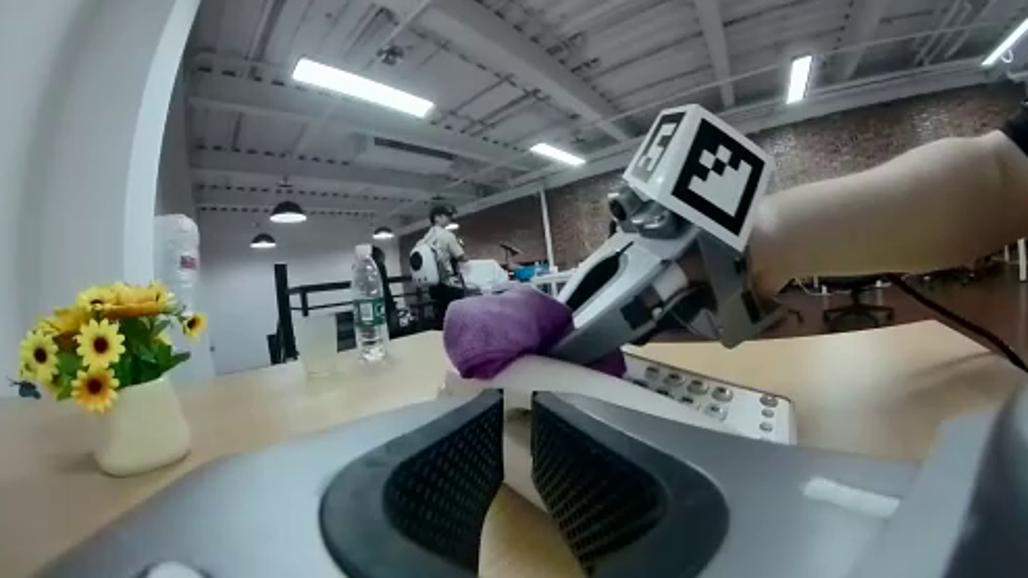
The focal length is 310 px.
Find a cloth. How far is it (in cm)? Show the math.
Pixel: (487, 329)
Edges: (446, 351), (558, 302)
Apparent span = √((558 - 446)² + (351 - 302)²) = 122 px
True span ≈ 8.1 cm
Distance from the camera = focal length · true span / apparent span = 310 · 8.1 / 122 = 20.6 cm
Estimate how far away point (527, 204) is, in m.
5.54
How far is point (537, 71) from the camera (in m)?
2.74
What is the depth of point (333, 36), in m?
2.22
